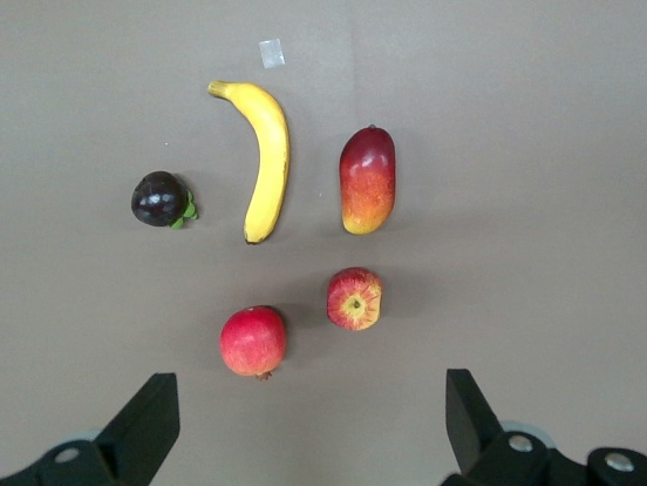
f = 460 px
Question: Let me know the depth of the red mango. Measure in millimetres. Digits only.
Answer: 487

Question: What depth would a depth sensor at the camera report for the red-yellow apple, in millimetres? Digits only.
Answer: 509

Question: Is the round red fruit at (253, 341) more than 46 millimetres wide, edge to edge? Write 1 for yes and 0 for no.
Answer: 1

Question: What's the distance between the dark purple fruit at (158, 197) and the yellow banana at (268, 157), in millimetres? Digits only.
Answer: 126

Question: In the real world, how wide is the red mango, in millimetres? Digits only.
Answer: 60

